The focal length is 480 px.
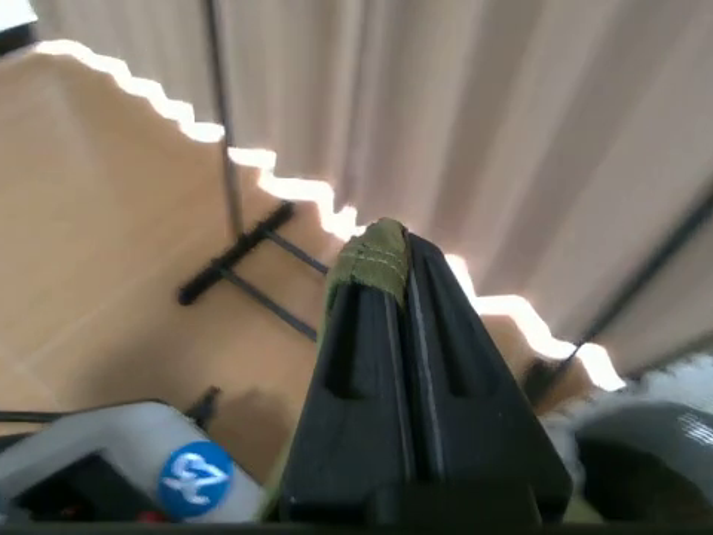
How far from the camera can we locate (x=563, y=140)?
2.719 feet

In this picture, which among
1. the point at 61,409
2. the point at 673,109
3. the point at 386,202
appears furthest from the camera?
the point at 386,202

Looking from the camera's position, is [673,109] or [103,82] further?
[103,82]

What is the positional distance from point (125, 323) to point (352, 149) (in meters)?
0.619

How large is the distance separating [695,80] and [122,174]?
1.219m

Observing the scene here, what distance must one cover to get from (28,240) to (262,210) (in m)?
0.539

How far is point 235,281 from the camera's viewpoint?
1100 millimetres

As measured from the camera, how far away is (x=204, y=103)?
1285 mm

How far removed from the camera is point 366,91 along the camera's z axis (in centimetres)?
96.8

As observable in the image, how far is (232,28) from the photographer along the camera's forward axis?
1.024 meters

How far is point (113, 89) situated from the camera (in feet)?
4.651

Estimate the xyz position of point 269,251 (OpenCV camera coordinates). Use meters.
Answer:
(-0.205, -0.036, 1.162)

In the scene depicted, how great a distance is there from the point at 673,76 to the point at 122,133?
1.269m

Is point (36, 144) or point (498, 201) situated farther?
point (36, 144)

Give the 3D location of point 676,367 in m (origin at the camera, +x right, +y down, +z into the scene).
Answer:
(0.387, 0.121, 0.580)

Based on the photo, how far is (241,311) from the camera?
41.89 inches

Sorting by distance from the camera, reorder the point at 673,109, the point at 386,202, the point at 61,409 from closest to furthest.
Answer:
the point at 673,109
the point at 61,409
the point at 386,202

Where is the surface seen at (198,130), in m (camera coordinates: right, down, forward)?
(-0.431, -0.375, 1.326)

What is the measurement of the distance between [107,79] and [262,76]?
0.638 m

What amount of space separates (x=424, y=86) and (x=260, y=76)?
41.3cm

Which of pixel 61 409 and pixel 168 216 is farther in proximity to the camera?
pixel 168 216

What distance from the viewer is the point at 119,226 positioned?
1157 millimetres

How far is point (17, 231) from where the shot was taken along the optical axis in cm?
112.9
